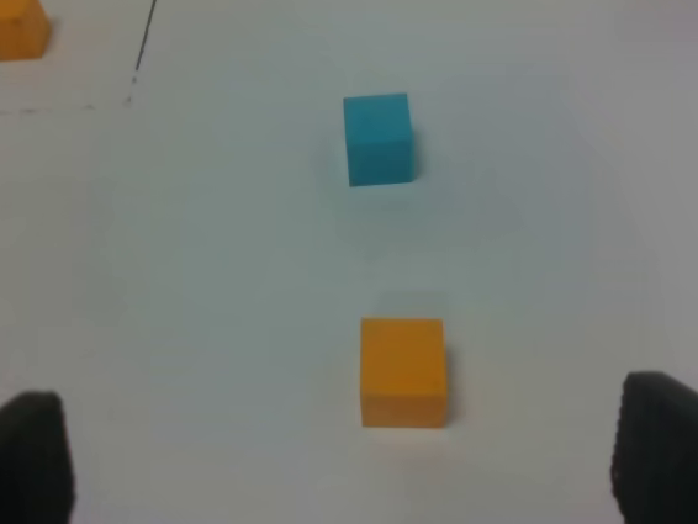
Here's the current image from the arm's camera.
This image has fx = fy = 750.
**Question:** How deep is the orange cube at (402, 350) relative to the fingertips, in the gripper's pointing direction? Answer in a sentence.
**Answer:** Projected onto the approach axis, the distance from the fingertips to the orange cube at (402, 350) comes to 20.3 cm.

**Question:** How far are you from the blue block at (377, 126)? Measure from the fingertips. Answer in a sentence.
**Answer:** The blue block at (377, 126) is located 34.4 cm from the end effector's fingertips.

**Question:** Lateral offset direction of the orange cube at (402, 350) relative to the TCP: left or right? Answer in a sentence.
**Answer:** From the hand's current position, the orange cube at (402, 350) is to the right.

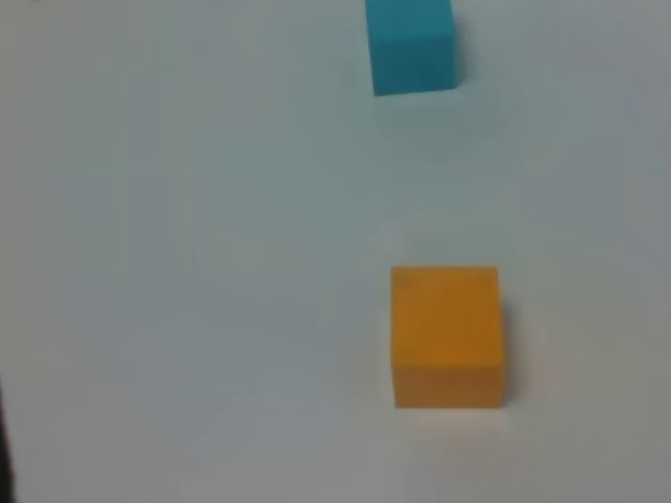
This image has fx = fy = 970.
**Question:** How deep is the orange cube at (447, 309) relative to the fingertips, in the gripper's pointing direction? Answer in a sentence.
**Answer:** Projected onto the approach axis, the distance from the fingertips to the orange cube at (447, 309) comes to 20.3 cm.

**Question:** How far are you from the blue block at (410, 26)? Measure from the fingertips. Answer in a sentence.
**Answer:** The blue block at (410, 26) is located 34.0 cm from the end effector's fingertips.

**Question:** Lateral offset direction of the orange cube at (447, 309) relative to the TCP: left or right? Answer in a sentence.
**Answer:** From the hand's current position, the orange cube at (447, 309) is to the right.

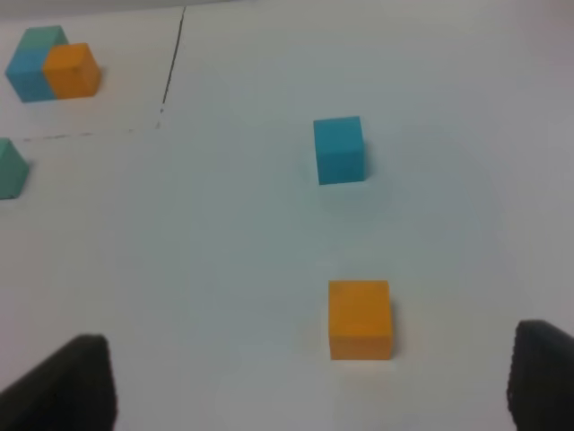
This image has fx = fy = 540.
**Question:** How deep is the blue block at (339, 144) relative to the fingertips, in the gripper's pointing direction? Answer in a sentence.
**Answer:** Projected onto the approach axis, the distance from the fingertips to the blue block at (339, 144) comes to 33.5 cm.

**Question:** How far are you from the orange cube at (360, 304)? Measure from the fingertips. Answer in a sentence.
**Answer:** The orange cube at (360, 304) is located 23.8 cm from the end effector's fingertips.

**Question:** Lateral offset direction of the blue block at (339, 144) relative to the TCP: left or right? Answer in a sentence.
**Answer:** From the hand's current position, the blue block at (339, 144) is to the right.

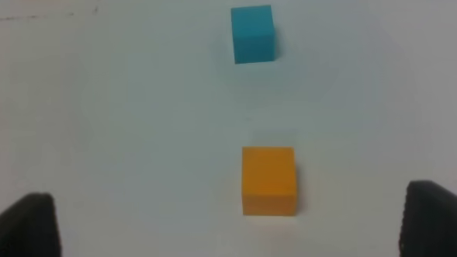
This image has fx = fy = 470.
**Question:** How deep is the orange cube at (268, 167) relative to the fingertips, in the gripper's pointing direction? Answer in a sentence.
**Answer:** Projected onto the approach axis, the distance from the fingertips to the orange cube at (268, 167) comes to 20.3 cm.

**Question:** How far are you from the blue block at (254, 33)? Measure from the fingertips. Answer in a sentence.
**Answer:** The blue block at (254, 33) is located 33.6 cm from the end effector's fingertips.

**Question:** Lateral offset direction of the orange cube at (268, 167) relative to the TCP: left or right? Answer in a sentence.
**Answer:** From the hand's current position, the orange cube at (268, 167) is to the right.

